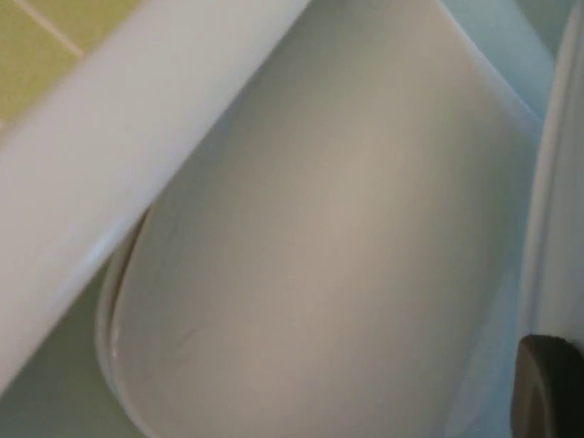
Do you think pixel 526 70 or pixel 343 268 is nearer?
pixel 343 268

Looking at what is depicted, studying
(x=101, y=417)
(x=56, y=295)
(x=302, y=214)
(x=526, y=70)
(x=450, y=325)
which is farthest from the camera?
(x=526, y=70)

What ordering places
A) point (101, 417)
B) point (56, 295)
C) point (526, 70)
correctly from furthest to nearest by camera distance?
point (526, 70)
point (101, 417)
point (56, 295)

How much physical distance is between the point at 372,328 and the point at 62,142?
218mm

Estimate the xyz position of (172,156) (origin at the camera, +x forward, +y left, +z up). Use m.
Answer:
(0.100, 0.018, 0.010)

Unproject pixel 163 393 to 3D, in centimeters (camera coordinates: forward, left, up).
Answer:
(22.4, 4.4, -6.0)

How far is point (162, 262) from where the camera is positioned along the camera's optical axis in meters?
0.23

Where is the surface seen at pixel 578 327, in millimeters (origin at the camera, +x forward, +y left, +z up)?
(104, -48, -18)

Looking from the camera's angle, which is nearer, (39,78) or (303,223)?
(39,78)

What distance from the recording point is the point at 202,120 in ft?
0.34

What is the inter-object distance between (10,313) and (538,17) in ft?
1.31

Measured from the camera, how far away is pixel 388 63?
305 mm

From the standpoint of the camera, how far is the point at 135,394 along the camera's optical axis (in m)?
0.22

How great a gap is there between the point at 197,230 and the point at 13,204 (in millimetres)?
151

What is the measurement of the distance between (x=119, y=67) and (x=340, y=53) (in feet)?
0.67

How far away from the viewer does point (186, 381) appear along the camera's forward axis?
0.23m

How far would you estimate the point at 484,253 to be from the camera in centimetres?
33.9

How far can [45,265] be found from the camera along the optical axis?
3.46 inches

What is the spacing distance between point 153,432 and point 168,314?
4.0 centimetres

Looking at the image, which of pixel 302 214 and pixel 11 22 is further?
pixel 302 214

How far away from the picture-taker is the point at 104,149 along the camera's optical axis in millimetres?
93

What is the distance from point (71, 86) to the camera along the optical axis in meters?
0.09
